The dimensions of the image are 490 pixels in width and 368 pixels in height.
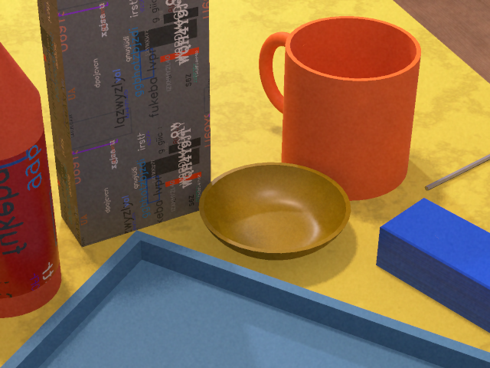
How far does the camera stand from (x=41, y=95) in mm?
828

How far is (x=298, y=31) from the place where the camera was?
72.1 cm

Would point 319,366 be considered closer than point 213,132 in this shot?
Yes

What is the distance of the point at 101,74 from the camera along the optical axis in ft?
2.023

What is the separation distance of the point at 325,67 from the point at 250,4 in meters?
0.223

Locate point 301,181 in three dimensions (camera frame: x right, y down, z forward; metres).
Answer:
(0.037, -0.002, 0.711)

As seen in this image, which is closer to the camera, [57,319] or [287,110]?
[57,319]

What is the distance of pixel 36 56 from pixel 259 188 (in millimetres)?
266

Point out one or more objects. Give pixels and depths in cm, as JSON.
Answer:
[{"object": "bowl", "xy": [274, 210], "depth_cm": 70.4}]

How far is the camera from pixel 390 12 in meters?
0.948

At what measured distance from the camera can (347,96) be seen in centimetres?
67.4

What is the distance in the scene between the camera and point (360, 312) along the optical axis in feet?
1.981

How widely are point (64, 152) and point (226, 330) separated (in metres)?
0.146

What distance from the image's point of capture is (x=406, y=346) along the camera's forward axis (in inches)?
23.43

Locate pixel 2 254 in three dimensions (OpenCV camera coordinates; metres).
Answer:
(-0.134, 0.039, 0.598)

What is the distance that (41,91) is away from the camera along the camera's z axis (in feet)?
2.731

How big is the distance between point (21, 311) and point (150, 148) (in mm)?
125
